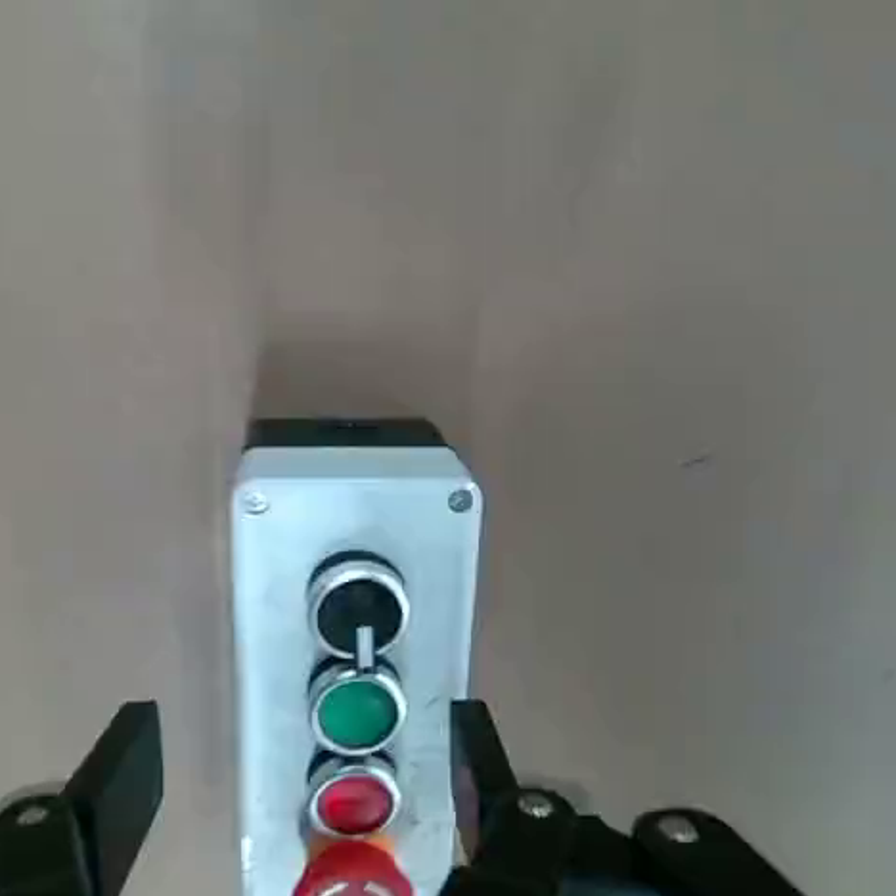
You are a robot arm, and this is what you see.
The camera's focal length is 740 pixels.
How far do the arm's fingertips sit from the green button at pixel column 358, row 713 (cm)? 6.1 cm.
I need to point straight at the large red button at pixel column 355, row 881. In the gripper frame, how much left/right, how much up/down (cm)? 1.0 cm right / 7.6 cm down.
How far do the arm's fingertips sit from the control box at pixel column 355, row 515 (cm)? 6.5 cm.
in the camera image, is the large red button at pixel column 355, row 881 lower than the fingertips Yes.
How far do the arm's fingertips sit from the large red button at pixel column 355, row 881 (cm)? 9.4 cm.
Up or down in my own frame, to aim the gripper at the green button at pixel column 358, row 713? Down.
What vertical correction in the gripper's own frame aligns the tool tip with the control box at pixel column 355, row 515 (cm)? 3.4 cm up.
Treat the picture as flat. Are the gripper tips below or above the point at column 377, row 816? Above.
